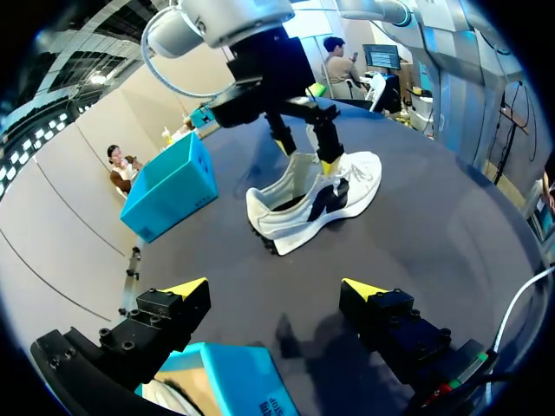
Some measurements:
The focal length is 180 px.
I'd like to know the distance between the spot at pixel (375,262) and the spot at pixel (133,264).
A) 1.57 m
B) 2.44 m
B) 2.44 m
How far does the spot at pixel (133,264) lie from the point of view of this shot?
A) 2.43 m
B) 1.68 m
B) 1.68 m
Depth reading at the spot at pixel (320,223)?
A) 0.31 m
B) 0.88 m
C) 0.19 m
D) 0.53 m
A) 0.31 m
Which of the spot at pixel (137,250) and the spot at pixel (206,113) is at the front, depth-wise?
A) the spot at pixel (206,113)
B) the spot at pixel (137,250)
A) the spot at pixel (206,113)
Do you think the spot at pixel (375,262) or the spot at pixel (200,120) is closer to the camera?
A) the spot at pixel (375,262)
B) the spot at pixel (200,120)
A) the spot at pixel (375,262)
Give me the range from the camera to the spot at pixel (147,221).
A) 2.09 m
B) 0.97 m
C) 0.45 m
D) 0.21 m
C) 0.45 m
